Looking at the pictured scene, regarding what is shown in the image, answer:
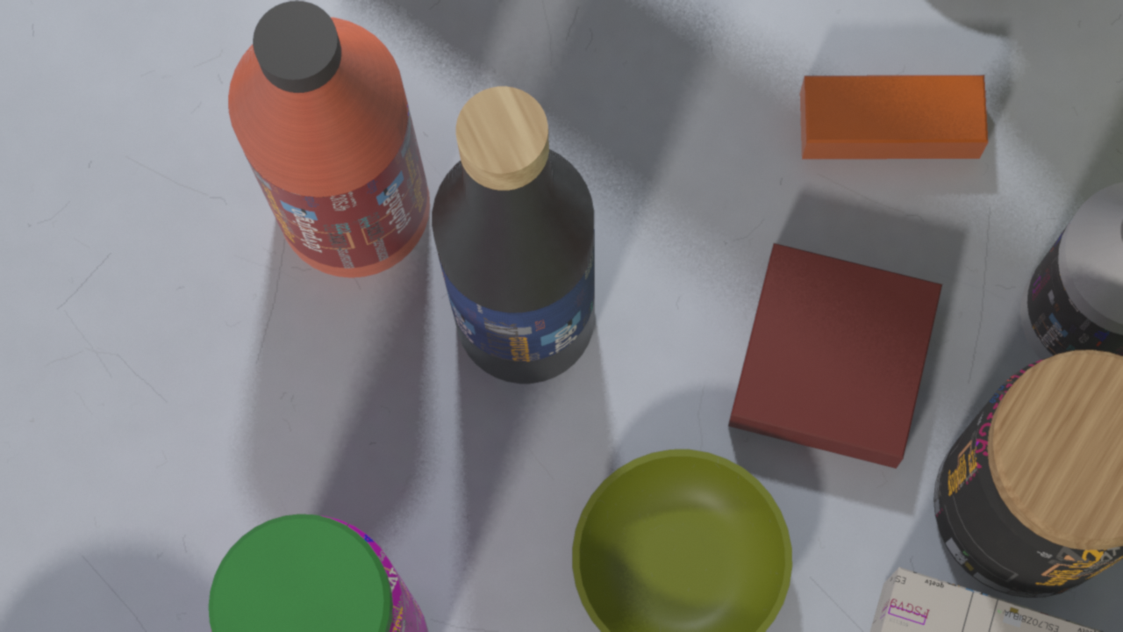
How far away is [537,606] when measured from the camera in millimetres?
867

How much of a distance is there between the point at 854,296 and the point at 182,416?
29.0cm

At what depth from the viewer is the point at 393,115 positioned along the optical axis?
30.83 inches

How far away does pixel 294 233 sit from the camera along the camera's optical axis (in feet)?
2.83

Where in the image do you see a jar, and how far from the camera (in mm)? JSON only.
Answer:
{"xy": [1039, 478], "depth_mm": 749}

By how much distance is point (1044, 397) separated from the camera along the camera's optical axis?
0.76m

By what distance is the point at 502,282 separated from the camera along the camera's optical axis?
75.1cm

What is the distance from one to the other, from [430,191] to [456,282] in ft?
0.49

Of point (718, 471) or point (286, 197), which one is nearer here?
point (286, 197)

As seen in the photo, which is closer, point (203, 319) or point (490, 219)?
point (490, 219)

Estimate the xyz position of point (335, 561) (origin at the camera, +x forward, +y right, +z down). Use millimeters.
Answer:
(721, -78, 85)

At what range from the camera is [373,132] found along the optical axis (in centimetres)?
77.7

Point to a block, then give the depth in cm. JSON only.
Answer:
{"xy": [893, 117], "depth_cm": 89.6}

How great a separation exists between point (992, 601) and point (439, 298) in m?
0.27

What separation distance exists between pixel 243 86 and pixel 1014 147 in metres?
0.35

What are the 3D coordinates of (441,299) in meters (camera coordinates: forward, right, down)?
(0.902, -0.052, -0.007)

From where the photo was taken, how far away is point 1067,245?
0.81 metres

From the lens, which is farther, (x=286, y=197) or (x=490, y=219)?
(x=286, y=197)

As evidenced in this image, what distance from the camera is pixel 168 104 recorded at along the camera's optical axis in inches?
36.52
